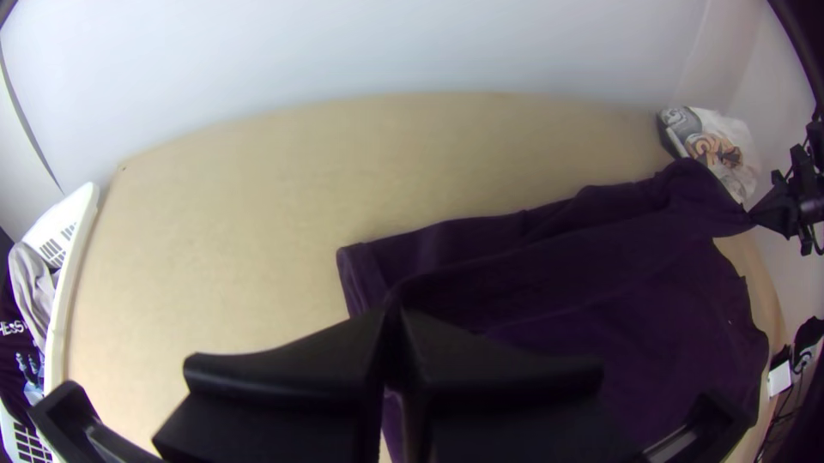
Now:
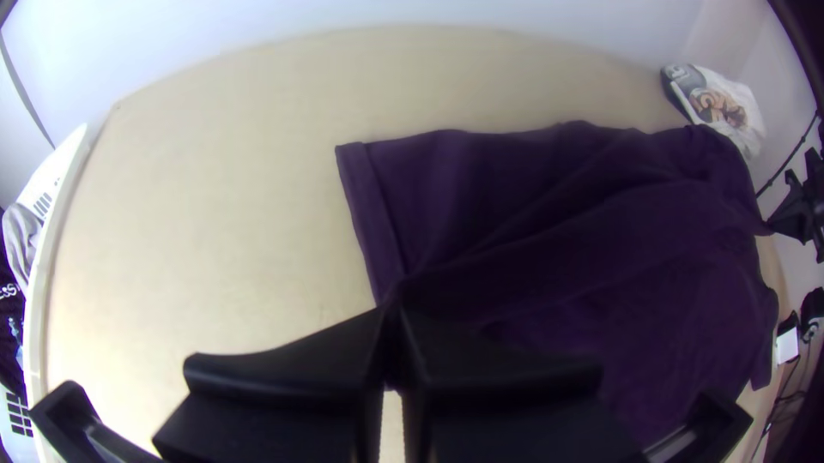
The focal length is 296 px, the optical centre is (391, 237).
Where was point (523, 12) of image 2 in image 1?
[520, 67]
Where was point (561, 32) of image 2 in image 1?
[558, 83]
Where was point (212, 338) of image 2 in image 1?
hidden
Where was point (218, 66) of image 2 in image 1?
[220, 139]
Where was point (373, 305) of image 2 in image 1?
hidden
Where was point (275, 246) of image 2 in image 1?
hidden
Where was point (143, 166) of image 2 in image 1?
[153, 250]
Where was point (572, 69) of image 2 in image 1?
[568, 136]
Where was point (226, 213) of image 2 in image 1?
[239, 317]
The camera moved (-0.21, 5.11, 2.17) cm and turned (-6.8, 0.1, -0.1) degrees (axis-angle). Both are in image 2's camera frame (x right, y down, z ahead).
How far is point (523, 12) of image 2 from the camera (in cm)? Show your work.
Same point in image 1: (520, 67)
Lens distortion: too large to triangulate
Depth by eye: about 41.4 cm
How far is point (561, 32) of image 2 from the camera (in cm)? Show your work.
Same point in image 1: (558, 83)
Lens distortion: too large to triangulate
Depth by eye: about 45.4 cm
